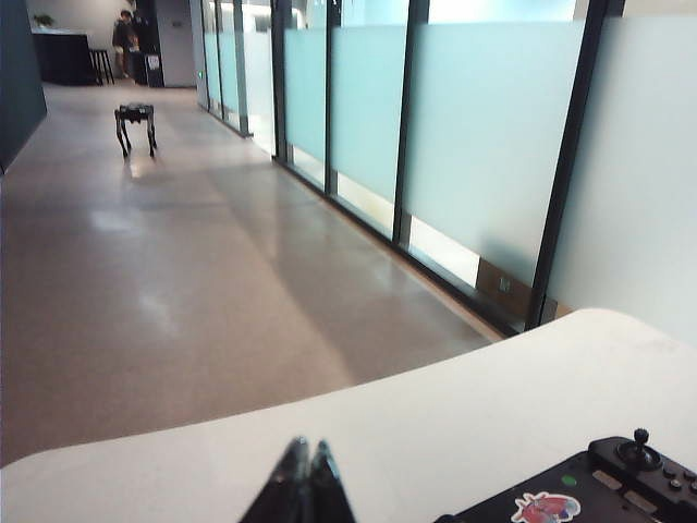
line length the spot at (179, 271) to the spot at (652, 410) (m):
2.04
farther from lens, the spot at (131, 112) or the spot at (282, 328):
spot at (131, 112)
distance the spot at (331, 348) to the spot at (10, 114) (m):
3.23
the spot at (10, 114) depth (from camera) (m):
3.49
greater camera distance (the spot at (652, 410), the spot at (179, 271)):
spot at (179, 271)
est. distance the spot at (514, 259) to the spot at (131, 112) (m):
3.21
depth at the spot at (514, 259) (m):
1.79
